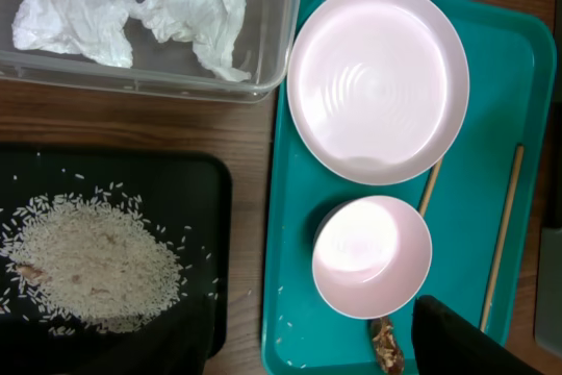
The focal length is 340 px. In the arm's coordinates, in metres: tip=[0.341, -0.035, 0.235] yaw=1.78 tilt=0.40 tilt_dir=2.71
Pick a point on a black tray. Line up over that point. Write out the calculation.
Black tray: pixel (182, 183)
Going straight down, the gripper lands at: (251, 189)
Offset right in the image ≈ -0.063 m
Offset up in the image ≈ 0.007 m
Image right, in the arm's axes = (cos(yaw), sin(yaw)) = (cos(1.78), sin(1.78)) = (-0.208, 0.978)
Image up, in the arm's axes = (-sin(yaw), cos(yaw)) = (-0.978, -0.208)
Move = offset right × image right + offset up × image up = -0.063 × (-0.208, 0.978) + 0.007 × (-0.978, -0.208) = (0.006, -0.063) m
Goal = tip + move = (0.341, -0.035) + (0.006, -0.063) = (0.347, -0.098) m
Length of the move = √(0.006² + (-0.063)²) = 0.063 m
Lined up to begin with (within 0.02 m)? 0.063 ≥ 0.02, so no
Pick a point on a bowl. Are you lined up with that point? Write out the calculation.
Bowl: pixel (372, 250)
Going straight down, the gripper lands at: (251, 189)
Offset right in the image ≈ 0.125 m
Offset up in the image ≈ -0.066 m
Image right, in the arm's axes = (cos(yaw), sin(yaw)) = (cos(1.78), sin(1.78)) = (-0.208, 0.978)
Image up, in the arm's axes = (-sin(yaw), cos(yaw)) = (-0.978, -0.208)
Move = offset right × image right + offset up × image up = 0.125 × (-0.208, 0.978) + (-0.066) × (-0.978, -0.208) = (0.039, 0.136) m
Goal = tip + move = (0.341, -0.035) + (0.039, 0.136) = (0.380, 0.101) m
Length of the move = √(0.039² + 0.136²) = 0.141 m
Lined up (within 0.02 m)? 0.141 ≥ 0.02, so no
